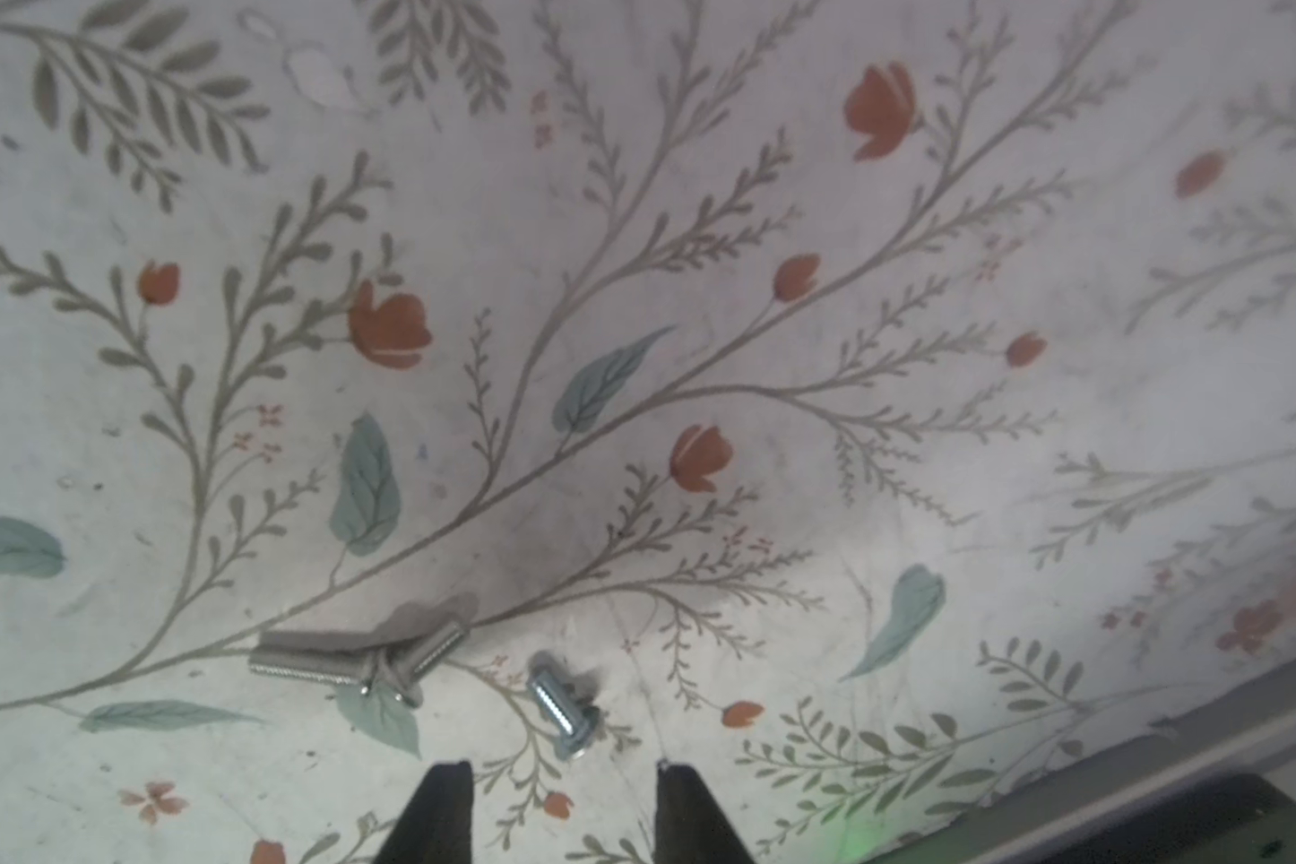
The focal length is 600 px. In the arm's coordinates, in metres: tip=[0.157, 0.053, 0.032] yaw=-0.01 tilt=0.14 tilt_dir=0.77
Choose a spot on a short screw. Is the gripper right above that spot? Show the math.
Short screw: pixel (565, 710)
Spot straight below the gripper: (552, 698)
Error right in the picture ≈ 0.002 m
Error up in the picture ≈ -0.002 m
Picture right, in the arm's axes = (cos(yaw), sin(yaw)) = (cos(-0.01), sin(-0.01)) = (1.000, -0.010)
Picture up, in the arm's axes = (-sin(yaw), cos(yaw)) = (0.010, 1.000)
Move = error right × picture right + error up × picture up = 0.002 × (1.000, -0.010) + (-0.002) × (0.010, 1.000) = (0.002, -0.002) m
Target = tip + move = (0.157, 0.053) + (0.002, -0.002) = (0.159, 0.051) m
Distance to move = √(0.002² + (-0.002)²) = 0.003 m
Lined up (within 0.02 m)? 0.003 < 0.02, so yes
